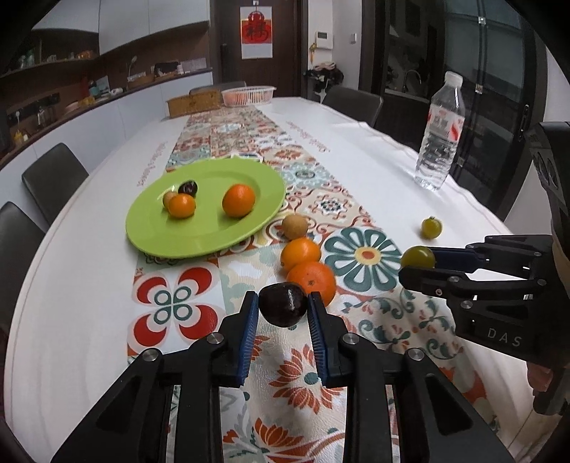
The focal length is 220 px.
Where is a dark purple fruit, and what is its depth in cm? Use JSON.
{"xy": [284, 302], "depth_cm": 11.6}
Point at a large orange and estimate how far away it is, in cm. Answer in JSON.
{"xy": [313, 275], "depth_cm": 16.2}
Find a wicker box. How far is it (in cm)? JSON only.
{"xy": [185, 105], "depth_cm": 79.3}
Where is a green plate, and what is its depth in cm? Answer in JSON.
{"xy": [159, 235], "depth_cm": 22.6}
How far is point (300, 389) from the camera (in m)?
0.129
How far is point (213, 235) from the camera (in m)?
0.223
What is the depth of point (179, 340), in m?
0.153
